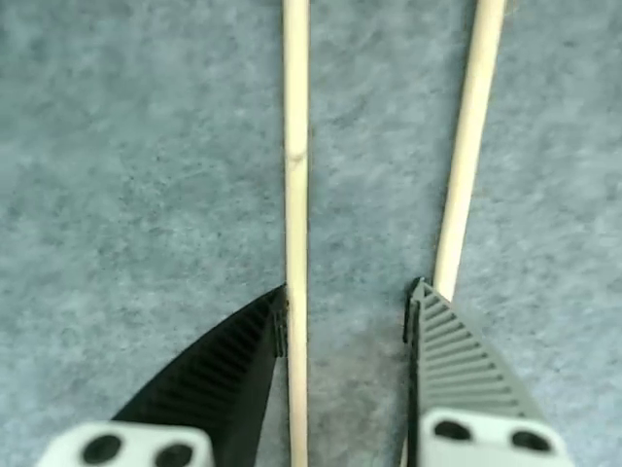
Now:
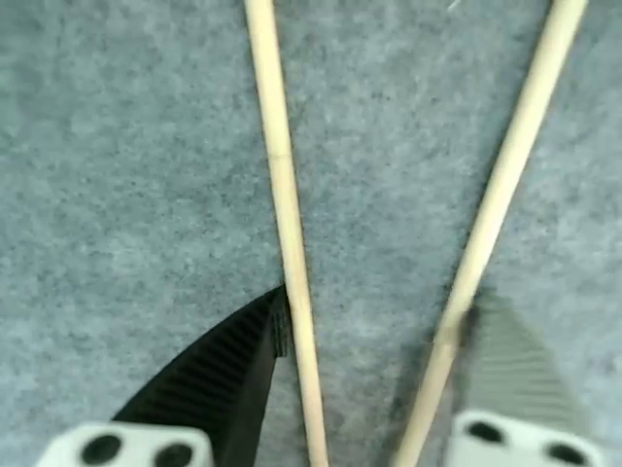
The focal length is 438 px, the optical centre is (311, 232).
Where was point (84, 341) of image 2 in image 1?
[135, 316]
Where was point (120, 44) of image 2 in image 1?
[200, 34]
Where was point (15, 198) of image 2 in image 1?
[86, 174]
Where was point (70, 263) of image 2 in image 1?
[131, 238]
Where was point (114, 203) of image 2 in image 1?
[178, 183]
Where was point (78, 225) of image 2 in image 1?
[143, 202]
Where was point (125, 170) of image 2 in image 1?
[193, 152]
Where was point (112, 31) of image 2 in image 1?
[194, 22]
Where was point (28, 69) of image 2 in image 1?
[113, 53]
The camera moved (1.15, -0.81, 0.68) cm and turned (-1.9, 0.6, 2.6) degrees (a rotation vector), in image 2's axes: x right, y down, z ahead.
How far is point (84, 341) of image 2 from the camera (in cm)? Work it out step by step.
Same point in image 1: (135, 316)
Lens distortion: small
Corrected for the turn = (135, 316) rotated by (1.9, -0.6, -2.6) degrees = (134, 309)
Disparity in x = 134 − 84 = 50 px
Pixels from centre = 134 − 311 = -177 px
Depth = (focal length × move right − pixels from centre × move ahead) ÷ disparity = (438 × 1.15 − (-177) × 0.68) ÷ 50 = (503.7 − (-120.36)) ÷ 50 = 624.06 ÷ 50 = 12.5 cm
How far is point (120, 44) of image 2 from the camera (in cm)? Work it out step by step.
Same point in image 1: (200, 34)
Lens distortion: small
Corrected for the turn = (200, 34) rotated by (1.9, -0.6, -2.6) degrees = (184, 21)
Disparity in x = 184 − 120 = 64 px
Pixels from centre = 184 − 311 = -127 px
Depth = (focal length × move right − pixels from centre × move ahead) ÷ disparity = (438 × 1.15 − (-127) × 0.68) ÷ 64 = (503.7 − (-86.36)) ÷ 64 = 590.06 ÷ 64 = 9.2 cm
